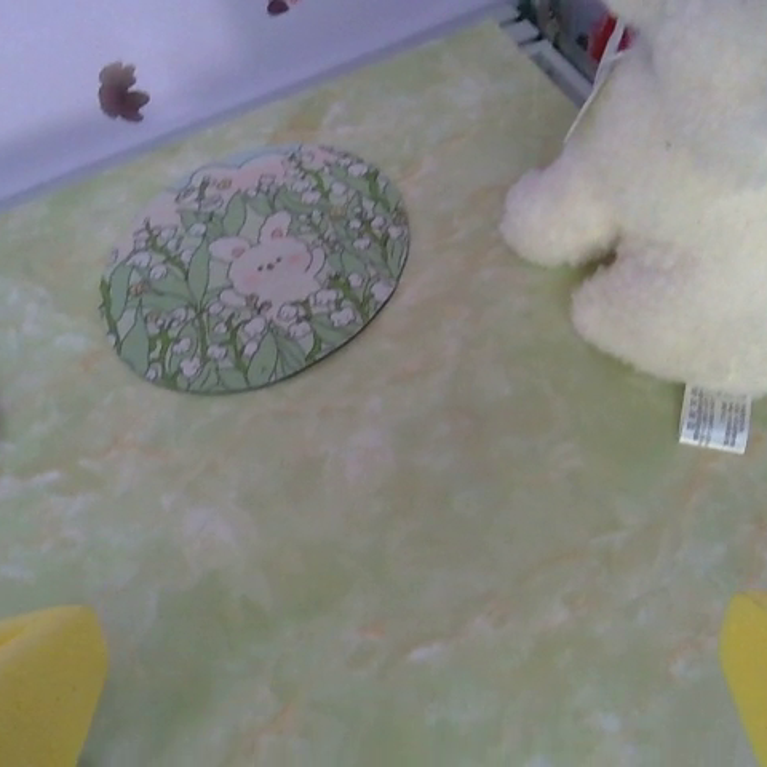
How long is a straight line from the fingertips to the green rabbit-patterned round coaster at pixel (254, 264)? Report lengths in cm. Tell me briefly. 29 cm from the fingertips.
Looking at the image, does the white plush toy at pixel (747, 210) sit to the right of the end effector? Answer yes or no. yes
How much farther forward along the approach axis is the white plush toy at pixel (747, 210) than the fingertips? Report lengths in cm. Tell me briefly. 14 cm.
